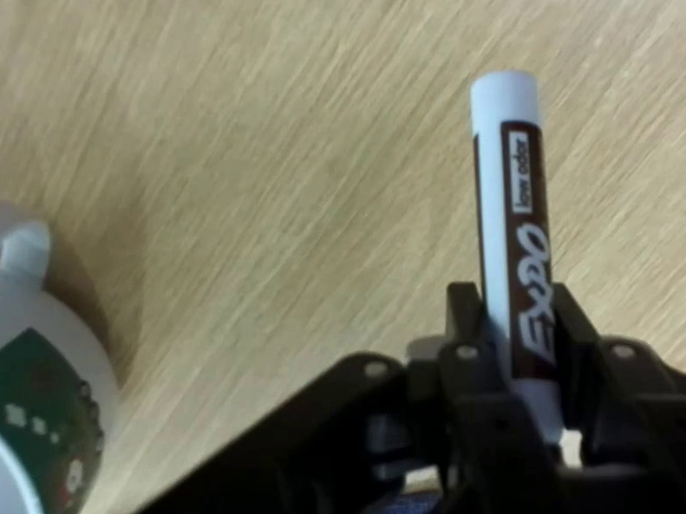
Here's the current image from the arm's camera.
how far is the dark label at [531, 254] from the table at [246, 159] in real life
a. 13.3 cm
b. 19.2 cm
a
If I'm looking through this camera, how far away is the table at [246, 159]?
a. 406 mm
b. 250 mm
b
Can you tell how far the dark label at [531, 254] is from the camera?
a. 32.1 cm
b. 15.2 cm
b
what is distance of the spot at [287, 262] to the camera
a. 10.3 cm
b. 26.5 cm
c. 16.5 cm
b
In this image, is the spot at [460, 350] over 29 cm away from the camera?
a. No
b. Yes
a
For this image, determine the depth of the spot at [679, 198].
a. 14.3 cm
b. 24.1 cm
b
